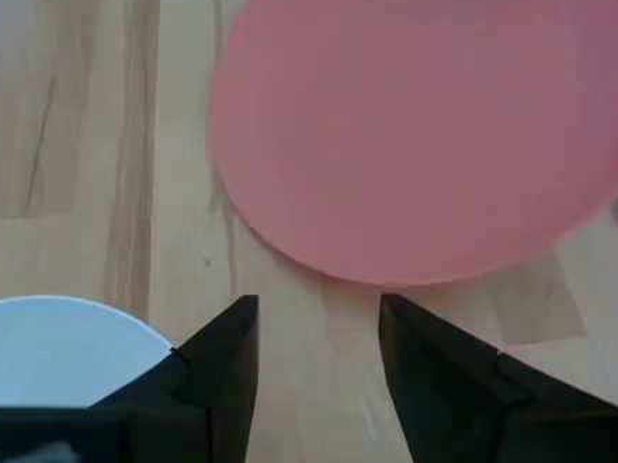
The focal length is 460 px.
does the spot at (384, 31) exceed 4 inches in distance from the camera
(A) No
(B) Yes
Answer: B
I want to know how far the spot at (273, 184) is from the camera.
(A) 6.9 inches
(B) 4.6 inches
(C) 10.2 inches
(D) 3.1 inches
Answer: C
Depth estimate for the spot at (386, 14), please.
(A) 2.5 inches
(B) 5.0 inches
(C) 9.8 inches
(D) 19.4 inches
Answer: C
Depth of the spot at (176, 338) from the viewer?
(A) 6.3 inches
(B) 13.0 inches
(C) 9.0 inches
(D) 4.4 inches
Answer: C
